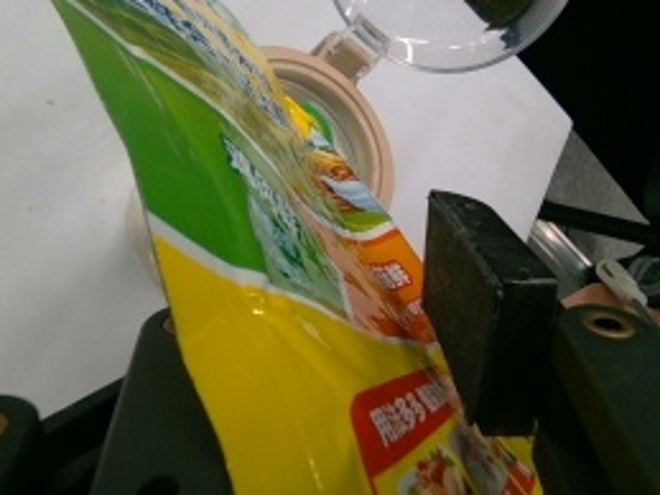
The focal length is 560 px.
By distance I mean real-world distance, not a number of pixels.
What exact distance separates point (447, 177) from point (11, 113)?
0.250m

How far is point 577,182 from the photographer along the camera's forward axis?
154.2cm

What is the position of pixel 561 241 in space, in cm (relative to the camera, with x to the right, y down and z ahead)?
(61.4, -1.8, 149.5)

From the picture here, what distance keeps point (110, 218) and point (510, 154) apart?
0.928 ft

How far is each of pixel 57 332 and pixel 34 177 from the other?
0.067 meters

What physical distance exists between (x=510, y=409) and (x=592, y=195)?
1617 millimetres

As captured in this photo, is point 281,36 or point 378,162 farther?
point 281,36

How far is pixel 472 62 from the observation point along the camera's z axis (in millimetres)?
195

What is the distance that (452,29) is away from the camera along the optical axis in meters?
0.195

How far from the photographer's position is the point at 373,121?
0.692 feet

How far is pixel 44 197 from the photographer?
227 millimetres

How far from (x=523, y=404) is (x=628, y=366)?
1.8 centimetres

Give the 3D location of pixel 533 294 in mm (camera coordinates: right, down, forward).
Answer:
(27, 6, 76)

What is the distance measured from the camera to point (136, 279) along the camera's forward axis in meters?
0.240

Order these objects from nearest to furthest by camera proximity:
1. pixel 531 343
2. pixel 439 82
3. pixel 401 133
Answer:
pixel 531 343, pixel 401 133, pixel 439 82

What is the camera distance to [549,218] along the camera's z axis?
143.5 centimetres

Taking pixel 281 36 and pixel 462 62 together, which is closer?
pixel 462 62

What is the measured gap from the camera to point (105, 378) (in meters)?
0.224

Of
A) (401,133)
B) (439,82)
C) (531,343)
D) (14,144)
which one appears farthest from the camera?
(439,82)

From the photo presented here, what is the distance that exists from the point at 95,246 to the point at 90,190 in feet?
0.084

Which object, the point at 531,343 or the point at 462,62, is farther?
the point at 462,62

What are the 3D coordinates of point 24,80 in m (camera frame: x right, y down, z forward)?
(-0.135, -0.074, 0.235)

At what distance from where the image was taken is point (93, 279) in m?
0.230
